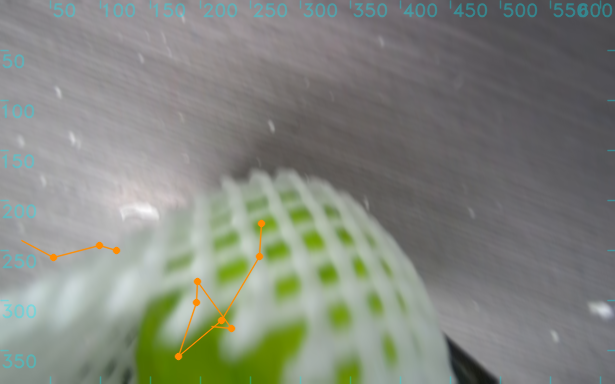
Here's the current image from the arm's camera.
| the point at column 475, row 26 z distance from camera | 10.1 cm |
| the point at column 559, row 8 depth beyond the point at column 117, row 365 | 2.7 cm |
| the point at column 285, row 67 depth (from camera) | 9.9 cm |
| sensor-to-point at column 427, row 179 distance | 11.5 cm |
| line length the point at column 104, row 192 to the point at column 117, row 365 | 6.2 cm |
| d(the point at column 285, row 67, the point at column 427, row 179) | 6.9 cm |
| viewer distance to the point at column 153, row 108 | 9.9 cm |
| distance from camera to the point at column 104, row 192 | 10.6 cm |
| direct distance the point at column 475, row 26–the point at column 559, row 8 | 2.8 cm |
